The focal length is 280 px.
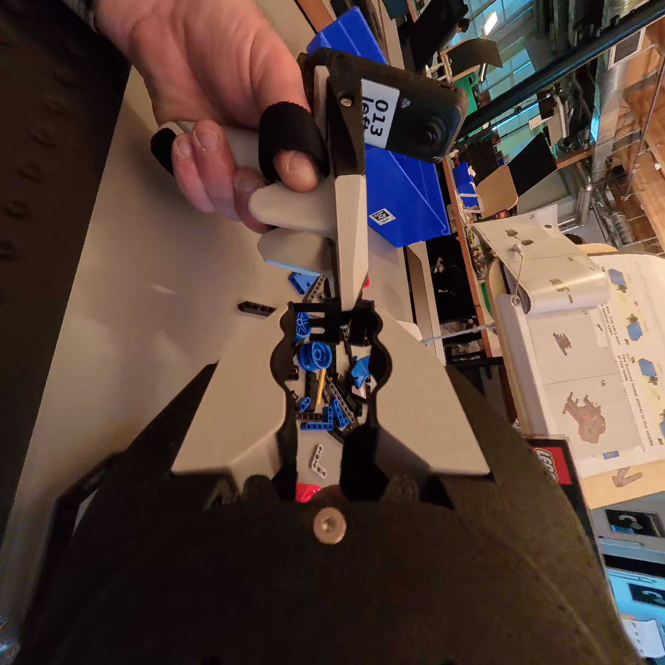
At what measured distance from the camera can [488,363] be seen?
4.564ft

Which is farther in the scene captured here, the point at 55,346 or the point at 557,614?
the point at 55,346

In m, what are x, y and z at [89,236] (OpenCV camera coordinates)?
(-0.140, -0.055, 0.161)

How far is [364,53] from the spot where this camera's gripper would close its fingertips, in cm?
46.2

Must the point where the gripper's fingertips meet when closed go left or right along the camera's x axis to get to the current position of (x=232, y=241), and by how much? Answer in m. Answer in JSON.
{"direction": "left", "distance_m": 0.088}

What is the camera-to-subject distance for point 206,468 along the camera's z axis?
0.062 metres

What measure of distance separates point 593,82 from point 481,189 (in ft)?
18.237

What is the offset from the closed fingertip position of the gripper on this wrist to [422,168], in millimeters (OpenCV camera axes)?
(184, -322, 419)

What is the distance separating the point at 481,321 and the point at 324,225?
176.4 cm

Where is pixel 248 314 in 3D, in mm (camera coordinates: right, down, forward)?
(-72, -16, 240)

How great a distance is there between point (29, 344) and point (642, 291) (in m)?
0.660

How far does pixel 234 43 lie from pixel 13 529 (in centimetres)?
24.4

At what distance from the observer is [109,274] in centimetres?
16.5

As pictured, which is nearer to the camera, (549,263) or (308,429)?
(308,429)

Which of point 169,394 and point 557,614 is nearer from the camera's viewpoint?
point 557,614

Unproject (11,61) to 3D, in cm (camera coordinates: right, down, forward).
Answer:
(-15.6, -13.2, 13.6)

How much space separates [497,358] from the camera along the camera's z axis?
1.384 m

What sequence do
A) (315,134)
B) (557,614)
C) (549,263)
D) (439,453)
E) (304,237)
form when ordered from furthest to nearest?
(549,263) > (304,237) > (315,134) > (439,453) > (557,614)

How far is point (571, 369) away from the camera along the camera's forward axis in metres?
0.362

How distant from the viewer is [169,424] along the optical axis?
2.82 inches

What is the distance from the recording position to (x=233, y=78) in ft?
0.489

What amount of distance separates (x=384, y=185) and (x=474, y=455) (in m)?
0.394

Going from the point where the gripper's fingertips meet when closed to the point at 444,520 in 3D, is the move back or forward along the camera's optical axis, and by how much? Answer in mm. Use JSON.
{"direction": "back", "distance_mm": 102}

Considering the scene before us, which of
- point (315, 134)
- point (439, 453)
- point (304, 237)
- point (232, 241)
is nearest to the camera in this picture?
point (439, 453)

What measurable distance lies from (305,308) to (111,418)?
0.401ft

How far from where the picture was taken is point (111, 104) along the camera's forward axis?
0.173 metres

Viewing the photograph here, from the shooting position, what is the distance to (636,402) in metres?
0.369
